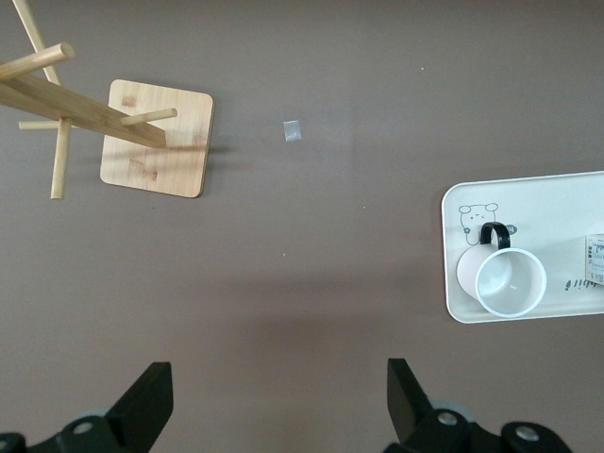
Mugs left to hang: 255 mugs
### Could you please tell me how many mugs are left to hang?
255 mugs

### At what distance from the camera does point (546, 306) appear?
About 56.9cm from the camera.

### which one is more distant point (563, 45) or point (53, 433)
Looks like point (53, 433).

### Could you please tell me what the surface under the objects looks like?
A plain grey-brown surface

### Which of the wooden peg rack @ (113, 126) and point (383, 76) is at the greater distance from the camera?
Point (383, 76) is the more distant one.

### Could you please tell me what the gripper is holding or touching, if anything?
The gripper isn't holding or touching anything.

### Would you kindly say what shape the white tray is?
Rectangular with rounded corners

